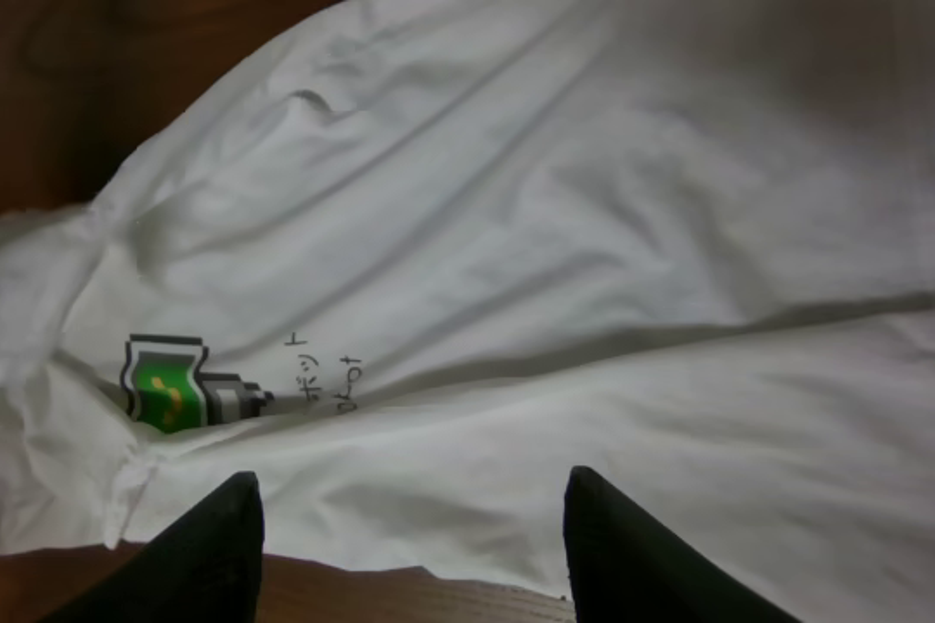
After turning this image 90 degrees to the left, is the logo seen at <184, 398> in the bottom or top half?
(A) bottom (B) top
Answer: (A) bottom
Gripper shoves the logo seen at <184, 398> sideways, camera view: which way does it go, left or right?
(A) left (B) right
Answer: (A) left
